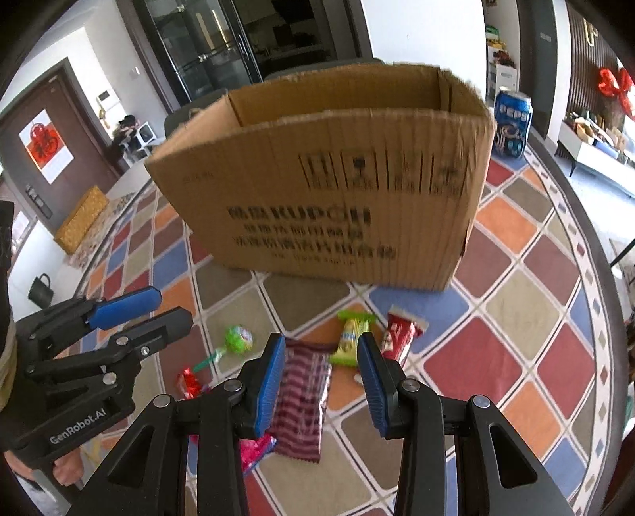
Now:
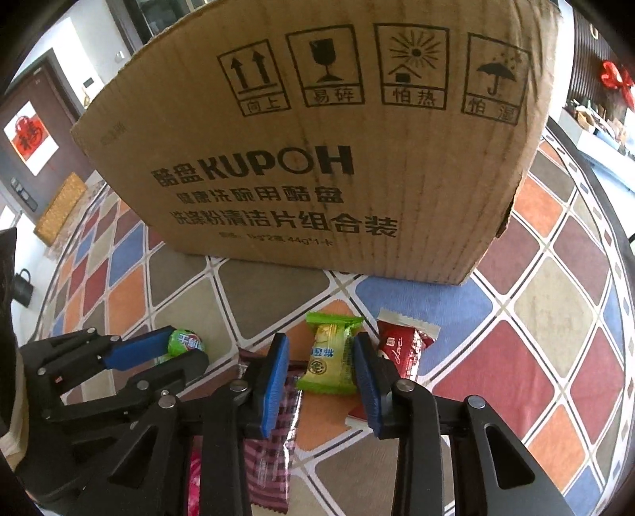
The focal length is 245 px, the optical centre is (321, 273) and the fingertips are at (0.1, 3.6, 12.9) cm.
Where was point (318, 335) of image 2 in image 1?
[346, 324]
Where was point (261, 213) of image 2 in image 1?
[308, 242]
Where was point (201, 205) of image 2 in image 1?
[263, 234]
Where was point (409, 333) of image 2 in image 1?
[407, 324]
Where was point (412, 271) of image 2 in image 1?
[408, 282]
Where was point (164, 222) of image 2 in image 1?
[225, 244]
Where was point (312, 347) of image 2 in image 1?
[342, 333]
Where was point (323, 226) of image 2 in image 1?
[349, 252]
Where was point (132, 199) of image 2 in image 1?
[201, 225]
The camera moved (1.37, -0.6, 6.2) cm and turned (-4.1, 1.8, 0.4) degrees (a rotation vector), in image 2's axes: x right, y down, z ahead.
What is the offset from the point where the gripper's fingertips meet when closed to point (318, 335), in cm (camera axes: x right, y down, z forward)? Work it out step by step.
Same point in image 1: (346, 324)
Lens distortion: small
Without the rotation = (346, 324) rotated by (4.1, -1.8, -0.4) degrees = (338, 306)
Disparity in y = 306 - 335 = -29 px
Pixels from centre = 306 - 273 = 33 px
Depth = (focal length * move down - pixels from centre * move ahead) / disparity = (245 * (-0.6) - 33 * 6.2) / (-29) = (-147 - 204.6) / (-29) = -351.6 / (-29) = 12.1 cm
Right of the camera = (x - centre x) * depth / focal length = (318 - 321) * 12.1 / 245 = -0.1 cm
Down from the camera = (y - centre y) * depth / focal length = (335 - 273) * 12.1 / 245 = 3.1 cm
Offset = (right, down, depth) - fingertips = (-0.1, 3.1, 12.1) - (0.1, 3.6, 12.9) = (-0.2, -0.5, -0.8) cm
Between the fingers? yes
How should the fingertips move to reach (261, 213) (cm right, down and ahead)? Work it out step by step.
Same point in image 1: (308, 242)
Lens distortion: small
Without the rotation = (308, 242) rotated by (4.1, -1.8, -0.4) degrees = (300, 224)
Disparity in x = 300 - 261 = 39 px
Pixels from centre = 300 - 321 = -21 px
Depth = (focal length * move right - pixels from centre * move ahead) / disparity = (245 * 1.37 - (-21) * 6.2) / 39 = (335.65 - (-130.2)) / 39 = 465.85 / 39 = 11.9 cm
Right of the camera = (x - centre x) * depth / focal length = (261 - 321) * 11.9 / 245 = -2.9 cm
Down from the camera = (y - centre y) * depth / focal length = (213 - 273) * 11.9 / 245 = -2.9 cm
Offset = (right, down, depth) - fingertips = (-2.9, -2.9, 11.9) - (0.1, 3.6, 12.9) = (-3.0, -6.5, -1.0) cm
Between the fingers? no
